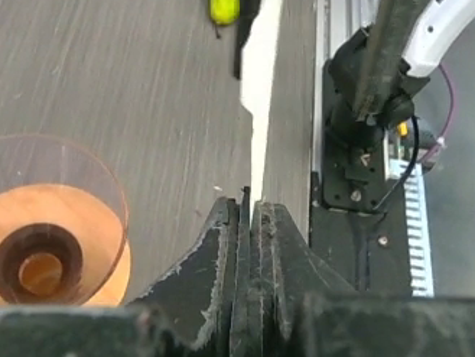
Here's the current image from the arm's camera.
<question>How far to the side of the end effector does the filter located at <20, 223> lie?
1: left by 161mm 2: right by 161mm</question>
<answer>1</answer>
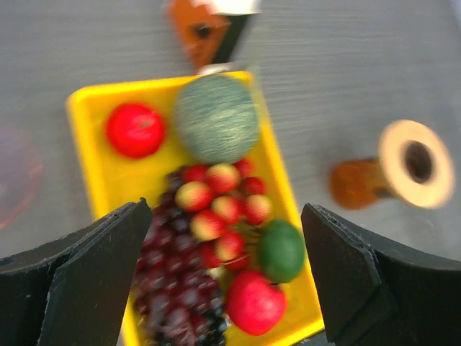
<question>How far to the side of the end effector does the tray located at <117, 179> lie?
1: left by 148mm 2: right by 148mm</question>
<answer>1</answer>
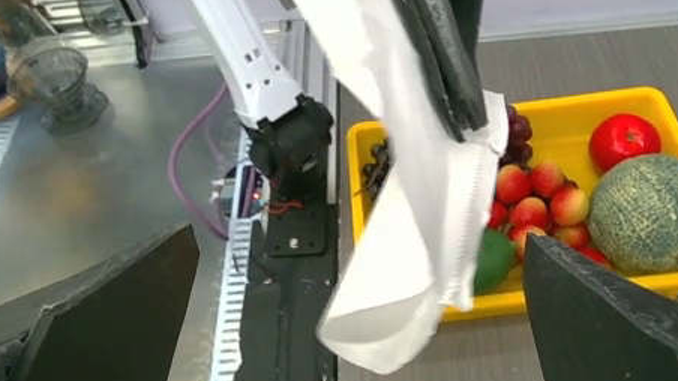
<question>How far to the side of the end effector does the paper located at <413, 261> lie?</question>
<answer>right by 14mm</answer>
